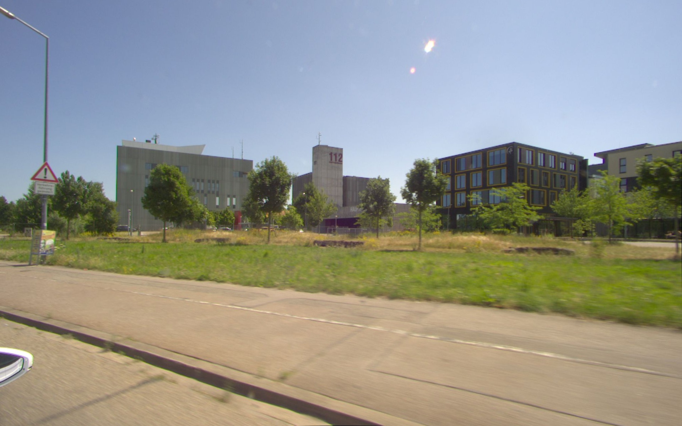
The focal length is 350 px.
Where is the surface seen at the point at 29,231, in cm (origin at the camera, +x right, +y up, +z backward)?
(-4582, -165, -5123)

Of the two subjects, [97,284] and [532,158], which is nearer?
[97,284]

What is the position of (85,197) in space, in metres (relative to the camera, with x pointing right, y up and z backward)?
(-27.46, 2.24, -37.43)

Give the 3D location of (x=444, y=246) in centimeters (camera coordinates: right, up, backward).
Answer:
(720, -183, -2436)

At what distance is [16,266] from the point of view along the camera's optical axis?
12.2 metres

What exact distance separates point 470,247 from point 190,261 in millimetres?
14637

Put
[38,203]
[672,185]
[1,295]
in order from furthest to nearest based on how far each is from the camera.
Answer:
1. [38,203]
2. [672,185]
3. [1,295]

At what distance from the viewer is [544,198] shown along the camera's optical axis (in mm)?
64961

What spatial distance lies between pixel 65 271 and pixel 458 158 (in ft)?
225

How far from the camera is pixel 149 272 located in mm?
10296

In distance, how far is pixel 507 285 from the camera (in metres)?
7.60

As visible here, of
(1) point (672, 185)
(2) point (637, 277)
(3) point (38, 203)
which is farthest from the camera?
(3) point (38, 203)

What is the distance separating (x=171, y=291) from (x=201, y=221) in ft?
197

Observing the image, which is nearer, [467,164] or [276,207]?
[276,207]

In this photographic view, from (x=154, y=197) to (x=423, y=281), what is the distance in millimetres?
29390

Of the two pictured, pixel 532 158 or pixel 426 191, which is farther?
pixel 532 158

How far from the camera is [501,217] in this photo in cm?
3697

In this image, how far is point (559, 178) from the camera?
6705 cm

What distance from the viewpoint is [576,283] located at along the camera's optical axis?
8.94 meters

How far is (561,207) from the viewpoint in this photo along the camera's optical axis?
4655cm

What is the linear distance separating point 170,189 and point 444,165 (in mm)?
56764

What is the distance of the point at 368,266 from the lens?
12381 mm

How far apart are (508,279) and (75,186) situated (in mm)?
41867
